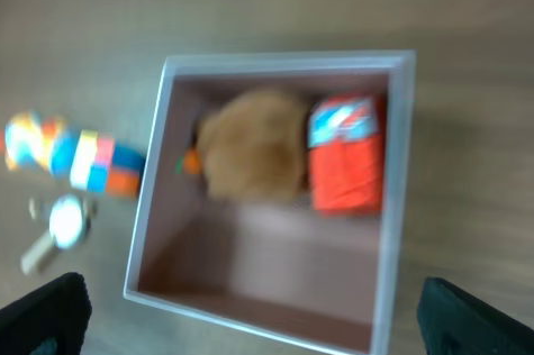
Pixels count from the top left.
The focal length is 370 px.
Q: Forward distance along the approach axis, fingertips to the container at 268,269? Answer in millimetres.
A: The container at 268,269 is 194 millimetres ahead.
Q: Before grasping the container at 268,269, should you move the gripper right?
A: yes
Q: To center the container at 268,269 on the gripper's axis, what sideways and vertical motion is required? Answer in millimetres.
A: The gripper should go 13 millimetres right and 162 millimetres down.
